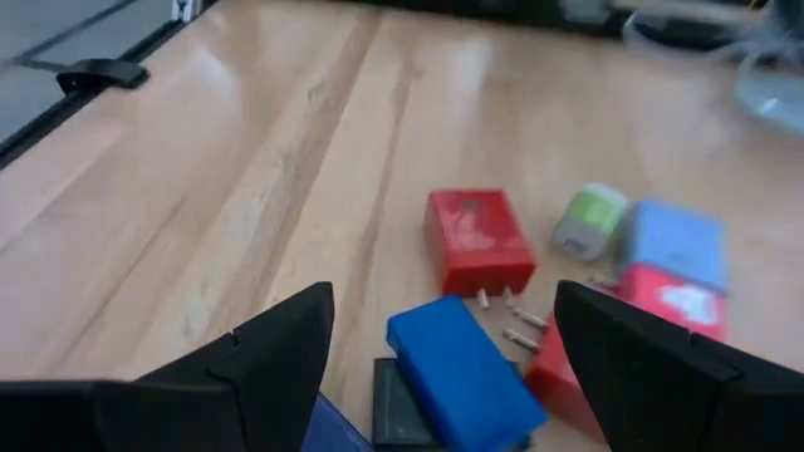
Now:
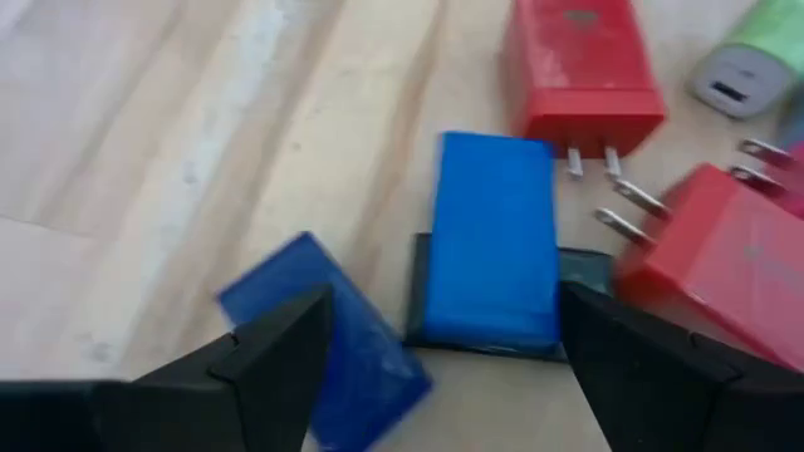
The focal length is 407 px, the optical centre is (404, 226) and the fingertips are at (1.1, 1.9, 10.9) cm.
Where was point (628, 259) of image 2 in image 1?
[530, 363]
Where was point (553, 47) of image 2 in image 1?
[459, 224]
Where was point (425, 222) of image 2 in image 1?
[382, 350]
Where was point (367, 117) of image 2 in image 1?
[330, 274]
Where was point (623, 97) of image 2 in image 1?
[509, 254]
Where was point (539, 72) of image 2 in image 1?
[451, 241]
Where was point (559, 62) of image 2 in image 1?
[464, 233]
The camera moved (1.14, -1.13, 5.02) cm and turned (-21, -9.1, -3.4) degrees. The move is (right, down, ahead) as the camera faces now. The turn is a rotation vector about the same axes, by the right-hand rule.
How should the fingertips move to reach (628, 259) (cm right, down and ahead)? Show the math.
Same point in image 1: (530, 363)
Lens distortion: small
Corrected for the turn = (530, 363) rotated by (21, 9.1, 3.4) degrees = (592, 221)
Disparity in y = 221 − 259 = -38 px
Pixels from centre = 221 − 226 = -5 px
Depth = (focal length × move down − pixels from centre × move ahead) ÷ disparity = (407 × (-1.13) − (-5) × 5.02) ÷ (-38) = (-459.91 − (-25.1)) ÷ (-38) = -434.81 ÷ (-38) = 11.4 cm
Right of the camera = (x − centre x) × depth ÷ focal length = (628 − 404) × 11.4 ÷ 407 = 6.3 cm
Down from the camera = (y − centre y) × depth ÷ focal length = (259 − 226) × 11.4 ÷ 407 = 0.9 cm
From the fingertips = (right, down, depth) − fingertips = (6.3, 0.9, 11.4) − (1.1, 1.9, 10.9) = (5.2, -1.0, 0.5) cm
Is that point where the fingertips would close? no
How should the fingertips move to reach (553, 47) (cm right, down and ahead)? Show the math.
Same point in image 1: (459, 224)
Lens distortion: small, but the shift is too small to rely on once the turn is undone
Depth ≈ 13.8 cm
Right of the camera = (x − centre x) × depth ÷ focal length = (553 − 404) × 13.8 ÷ 407 = 5.1 cm
Down from the camera = (y − centre y) × depth ÷ focal length = (47 − 226) × 13.8 ÷ 407 = -6.1 cm
From the fingertips = (right, down, depth) − fingertips = (5.1, -6.1, 13.8) − (1.1, 1.9, 10.9) = (4.0, -8.0, 2.9) cm
Is that point where the fingertips would close? no
